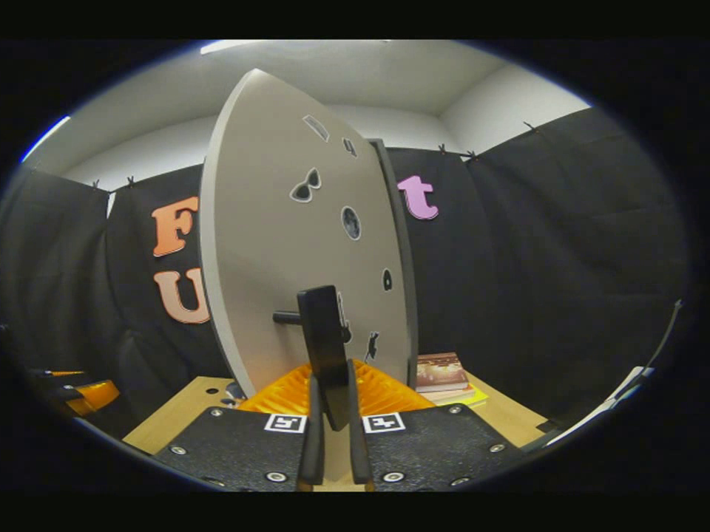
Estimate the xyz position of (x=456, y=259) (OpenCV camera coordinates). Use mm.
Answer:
(501, -37, 1082)

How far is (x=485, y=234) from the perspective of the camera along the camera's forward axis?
1.114m

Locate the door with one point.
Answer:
(295, 244)

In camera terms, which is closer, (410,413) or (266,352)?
(410,413)

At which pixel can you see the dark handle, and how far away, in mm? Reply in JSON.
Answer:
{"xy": [326, 347], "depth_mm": 117}

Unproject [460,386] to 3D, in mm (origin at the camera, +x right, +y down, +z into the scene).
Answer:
(373, 459, 651)

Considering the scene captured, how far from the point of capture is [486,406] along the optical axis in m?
0.565

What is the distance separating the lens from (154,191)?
824 mm

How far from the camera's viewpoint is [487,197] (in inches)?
44.25

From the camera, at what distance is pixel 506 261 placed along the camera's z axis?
1.063 meters

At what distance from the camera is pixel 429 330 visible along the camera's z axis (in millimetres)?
1045

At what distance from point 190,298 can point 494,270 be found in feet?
4.930

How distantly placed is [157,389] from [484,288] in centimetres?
185.3

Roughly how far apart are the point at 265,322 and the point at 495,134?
2.185 meters

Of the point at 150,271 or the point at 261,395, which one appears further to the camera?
the point at 150,271

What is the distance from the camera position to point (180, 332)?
0.842 m

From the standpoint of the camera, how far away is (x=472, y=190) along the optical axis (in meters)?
1.132

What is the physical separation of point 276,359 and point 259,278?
52 millimetres

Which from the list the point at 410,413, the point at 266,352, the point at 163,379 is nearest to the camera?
the point at 410,413
